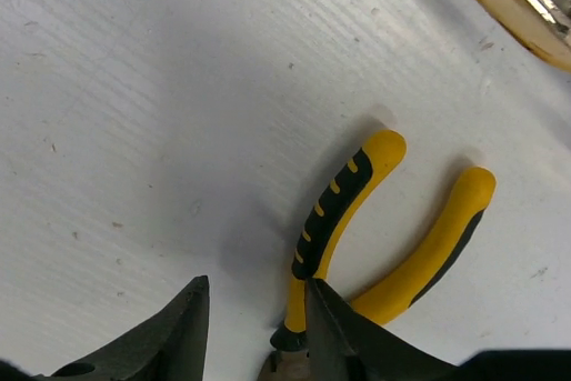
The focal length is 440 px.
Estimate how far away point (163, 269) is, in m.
0.174
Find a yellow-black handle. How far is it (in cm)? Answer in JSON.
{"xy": [378, 158], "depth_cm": 13.9}
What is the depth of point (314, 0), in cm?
12.7
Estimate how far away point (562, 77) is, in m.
0.146
